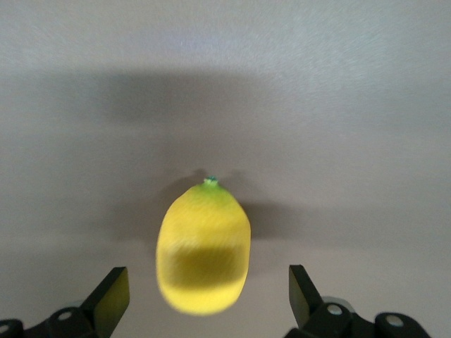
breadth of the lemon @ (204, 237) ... 6 cm
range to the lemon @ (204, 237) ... 15 cm
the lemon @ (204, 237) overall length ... 9 cm
